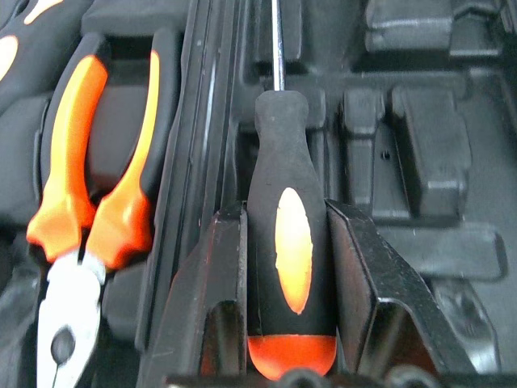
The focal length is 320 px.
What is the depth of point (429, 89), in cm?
11.9
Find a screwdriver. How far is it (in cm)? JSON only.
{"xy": [289, 234], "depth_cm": 7.8}
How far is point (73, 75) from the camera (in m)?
0.136
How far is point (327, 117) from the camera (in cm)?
12.7
